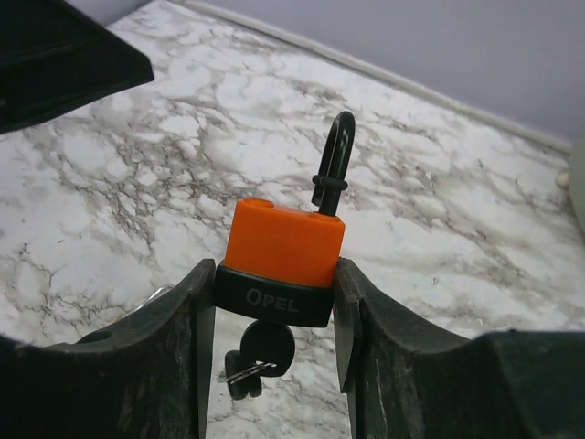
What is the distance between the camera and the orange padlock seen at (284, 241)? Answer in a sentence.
In this image, the depth of the orange padlock seen at (284, 241) is roughly 131 mm.

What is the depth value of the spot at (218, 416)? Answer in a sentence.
From the viewpoint of this photo, the spot at (218, 416) is 305 mm away.

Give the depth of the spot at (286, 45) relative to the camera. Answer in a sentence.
From where the picture was taken, the spot at (286, 45) is about 618 mm away.

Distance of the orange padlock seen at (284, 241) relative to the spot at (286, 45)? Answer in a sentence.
As the crow flies, the spot at (286, 45) to the orange padlock seen at (284, 241) is 578 mm.

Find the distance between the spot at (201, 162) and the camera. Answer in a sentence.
Measured from the camera, the spot at (201, 162) is 460 mm away.

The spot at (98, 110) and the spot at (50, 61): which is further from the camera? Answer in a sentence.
Of the spot at (98, 110) and the spot at (50, 61), the one with the larger depth is the spot at (98, 110).

